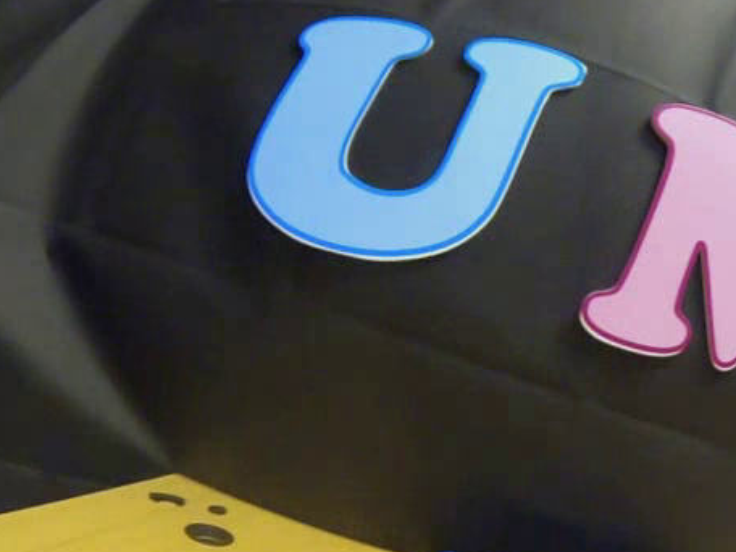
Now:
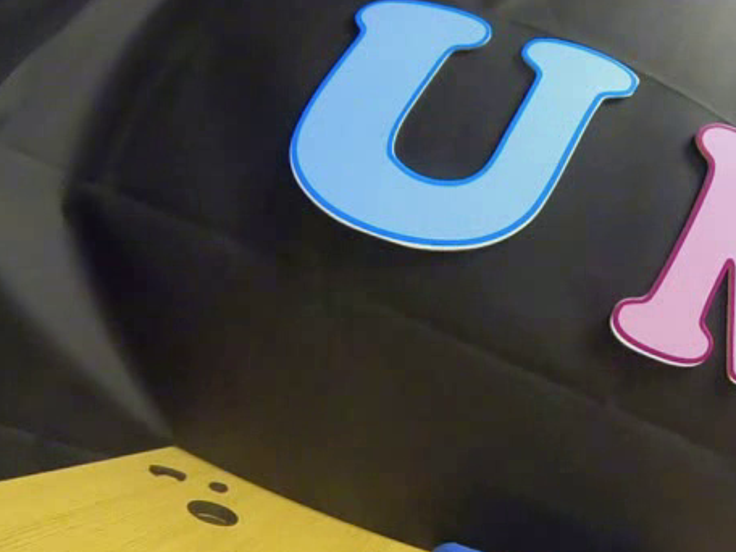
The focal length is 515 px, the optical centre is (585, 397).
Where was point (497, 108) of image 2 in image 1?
[445, 113]
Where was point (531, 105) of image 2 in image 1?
[478, 106]
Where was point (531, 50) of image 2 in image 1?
[474, 52]
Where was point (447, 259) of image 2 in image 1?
[410, 268]
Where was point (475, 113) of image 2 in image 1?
[423, 120]
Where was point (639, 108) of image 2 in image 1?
[591, 97]
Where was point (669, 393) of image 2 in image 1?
[652, 385]
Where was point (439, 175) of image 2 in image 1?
[393, 185]
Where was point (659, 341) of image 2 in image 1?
[634, 332]
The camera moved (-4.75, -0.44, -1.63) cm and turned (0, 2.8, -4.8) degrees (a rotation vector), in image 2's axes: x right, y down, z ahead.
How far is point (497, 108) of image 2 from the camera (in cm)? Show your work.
In image 1: (445, 113)
Lens distortion: too large to triangulate
Estimated depth ~ 47.2 cm
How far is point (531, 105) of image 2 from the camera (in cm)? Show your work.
In image 1: (478, 106)
Lens distortion: too large to triangulate
Estimated depth ~ 47.7 cm
